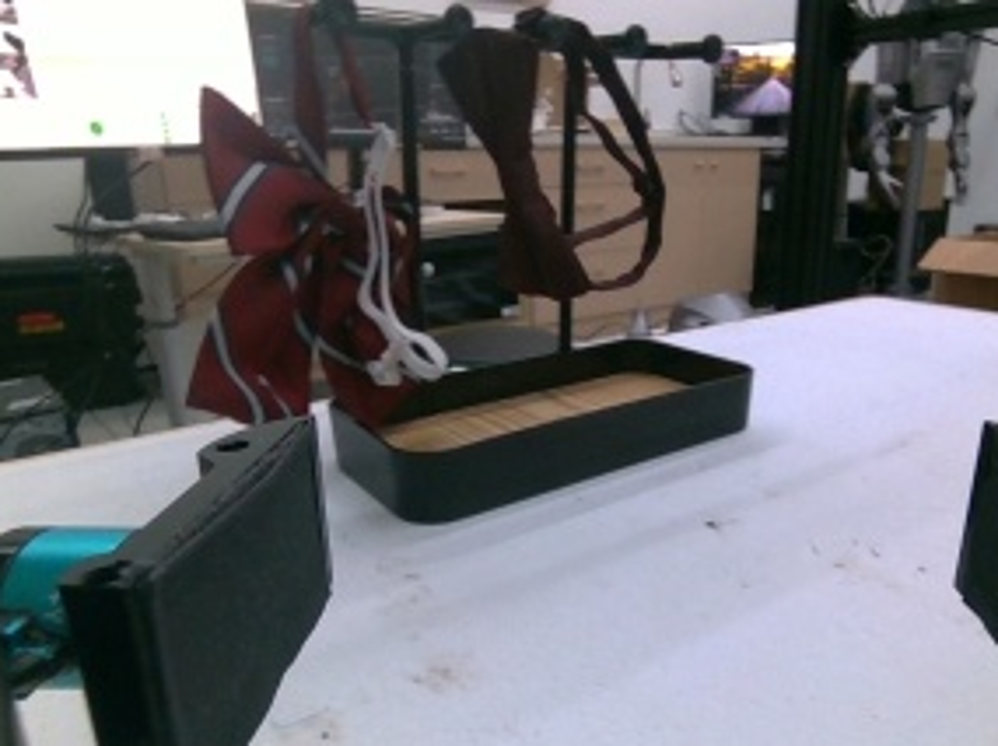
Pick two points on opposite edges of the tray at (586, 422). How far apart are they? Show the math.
Physical size ≈ 19.9 cm
Edges: (348, 473), (752, 372)
Apparent size = √((752 − 348)² + (473 − 372)²) = 416 px
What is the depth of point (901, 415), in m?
0.41
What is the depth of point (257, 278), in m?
0.28
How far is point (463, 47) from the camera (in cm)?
31.6
